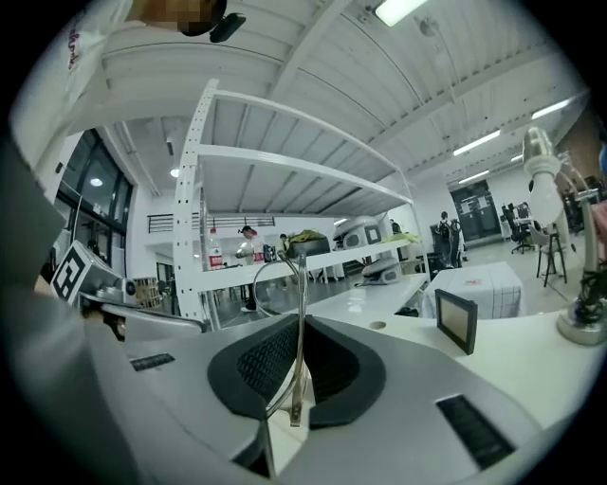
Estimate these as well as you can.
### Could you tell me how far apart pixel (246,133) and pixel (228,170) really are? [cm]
44.6 cm

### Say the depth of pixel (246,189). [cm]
68.2 cm

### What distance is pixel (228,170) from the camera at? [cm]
51.4 cm

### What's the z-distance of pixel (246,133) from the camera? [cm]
73.3 cm

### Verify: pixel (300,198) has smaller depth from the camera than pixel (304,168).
nope

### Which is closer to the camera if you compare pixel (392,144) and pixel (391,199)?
pixel (391,199)

